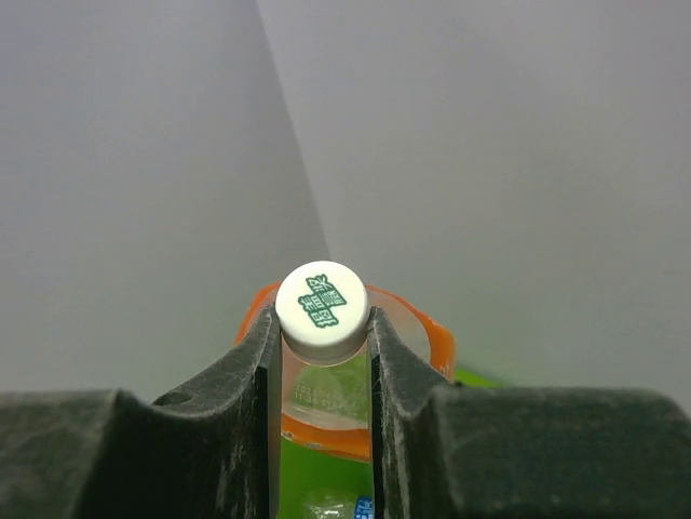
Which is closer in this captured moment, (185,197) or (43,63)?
(43,63)

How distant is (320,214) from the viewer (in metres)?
0.601

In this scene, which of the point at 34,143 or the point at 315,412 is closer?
the point at 315,412

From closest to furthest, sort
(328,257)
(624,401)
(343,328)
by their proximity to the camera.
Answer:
(624,401) → (343,328) → (328,257)

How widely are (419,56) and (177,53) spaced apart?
269 millimetres

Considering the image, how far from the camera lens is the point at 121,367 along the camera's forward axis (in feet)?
1.605

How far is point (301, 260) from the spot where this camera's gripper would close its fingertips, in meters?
0.457

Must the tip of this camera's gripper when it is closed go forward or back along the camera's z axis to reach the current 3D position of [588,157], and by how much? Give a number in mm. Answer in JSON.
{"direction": "forward", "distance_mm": 119}

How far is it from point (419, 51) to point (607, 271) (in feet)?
0.716

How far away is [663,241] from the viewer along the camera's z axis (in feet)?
0.839

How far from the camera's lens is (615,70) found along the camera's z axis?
234mm

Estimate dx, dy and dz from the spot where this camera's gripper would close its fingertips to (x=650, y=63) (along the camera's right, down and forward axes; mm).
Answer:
(164, -124, 71)

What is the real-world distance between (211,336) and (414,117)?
36.8cm

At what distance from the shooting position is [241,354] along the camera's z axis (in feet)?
0.333

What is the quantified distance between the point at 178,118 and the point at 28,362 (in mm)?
303

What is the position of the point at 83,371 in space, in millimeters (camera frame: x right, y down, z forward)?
(-296, 121, 467)

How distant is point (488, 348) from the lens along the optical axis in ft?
1.433

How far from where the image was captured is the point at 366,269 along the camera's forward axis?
0.566 meters

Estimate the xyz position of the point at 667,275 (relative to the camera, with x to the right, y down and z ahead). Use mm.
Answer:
(200, 8, 262)

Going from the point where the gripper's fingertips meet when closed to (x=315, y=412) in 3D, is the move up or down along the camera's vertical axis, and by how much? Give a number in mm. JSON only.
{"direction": "down", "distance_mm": 37}

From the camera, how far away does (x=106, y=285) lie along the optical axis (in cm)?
46.7

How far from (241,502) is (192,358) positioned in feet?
1.659

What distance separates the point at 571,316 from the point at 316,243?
1.190 ft

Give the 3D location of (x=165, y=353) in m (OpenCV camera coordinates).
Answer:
(-0.224, 0.111, 0.516)

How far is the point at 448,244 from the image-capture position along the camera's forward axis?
41.5 centimetres

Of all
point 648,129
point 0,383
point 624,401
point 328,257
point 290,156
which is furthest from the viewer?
point 328,257

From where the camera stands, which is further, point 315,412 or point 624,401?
point 315,412
